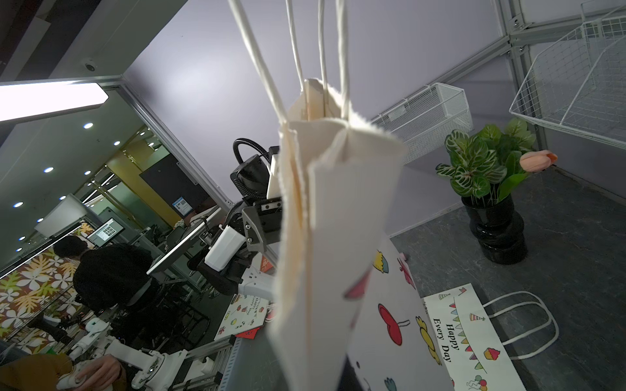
(1) Tell me the distance between the camera and point x=435, y=206. Use cm. Round it. Answer in JSON.
Solution: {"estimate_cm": 77}
(2) Depth-wise, which is further back, point x=537, y=157 or point x=230, y=62? Answer in JSON.
Solution: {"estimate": "point x=230, y=62"}
(3) Estimate how far from the lens point x=511, y=36 is. Use cm. Round it. Answer in JSON.
Solution: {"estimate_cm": 56}
